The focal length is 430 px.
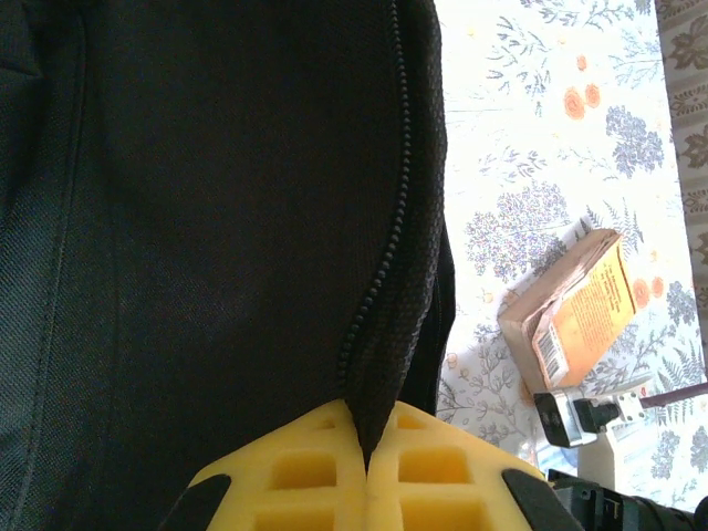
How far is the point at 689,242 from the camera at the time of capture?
629 millimetres

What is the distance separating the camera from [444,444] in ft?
0.23

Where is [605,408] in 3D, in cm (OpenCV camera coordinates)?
(18.1, 10.4, 31.1)

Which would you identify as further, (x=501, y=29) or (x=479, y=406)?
(x=501, y=29)

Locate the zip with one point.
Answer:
(388, 254)

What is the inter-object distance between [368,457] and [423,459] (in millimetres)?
10

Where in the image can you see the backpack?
(199, 199)

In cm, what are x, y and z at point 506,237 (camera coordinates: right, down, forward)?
(14.0, -2.7, 40.5)

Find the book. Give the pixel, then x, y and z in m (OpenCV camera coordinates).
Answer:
(586, 315), at (0.225, 0.049, 0.422)

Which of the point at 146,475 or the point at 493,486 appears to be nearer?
the point at 493,486

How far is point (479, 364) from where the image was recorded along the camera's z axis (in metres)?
0.38

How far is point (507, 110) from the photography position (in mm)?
415

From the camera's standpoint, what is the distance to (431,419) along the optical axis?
8.0cm

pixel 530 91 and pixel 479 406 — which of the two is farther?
pixel 530 91

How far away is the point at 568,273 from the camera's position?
1.358ft

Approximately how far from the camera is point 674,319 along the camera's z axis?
1.808 feet

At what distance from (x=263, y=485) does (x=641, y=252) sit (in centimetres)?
58.3

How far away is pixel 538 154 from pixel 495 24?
0.13m

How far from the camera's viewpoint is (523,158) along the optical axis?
0.42 m

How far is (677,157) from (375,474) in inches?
29.75
